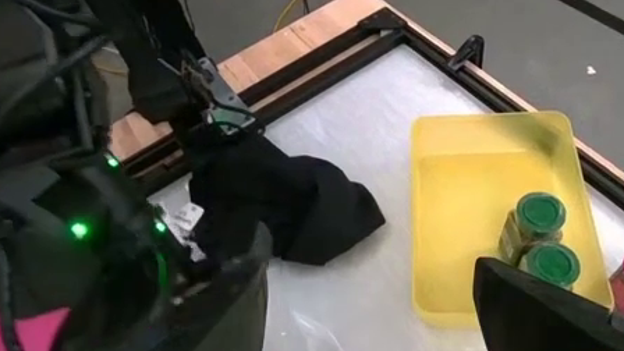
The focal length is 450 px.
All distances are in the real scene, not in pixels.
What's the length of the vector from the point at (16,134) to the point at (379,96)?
51.3 cm
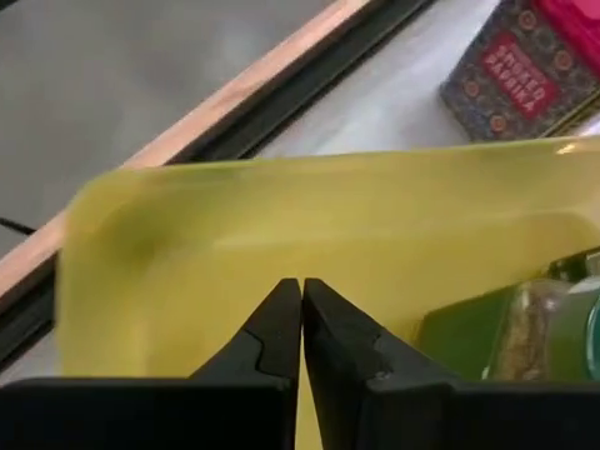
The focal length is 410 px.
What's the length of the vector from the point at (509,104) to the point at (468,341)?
12.0 cm
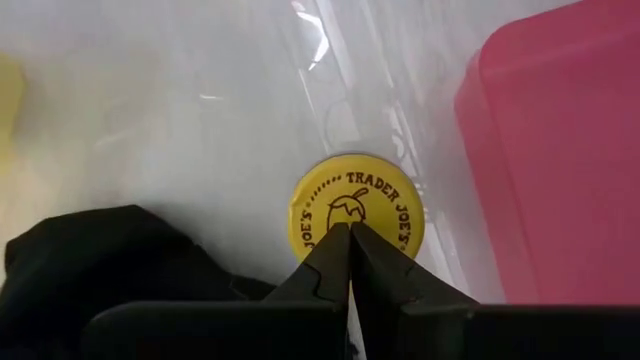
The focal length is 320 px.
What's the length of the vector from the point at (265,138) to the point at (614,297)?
27.0 cm
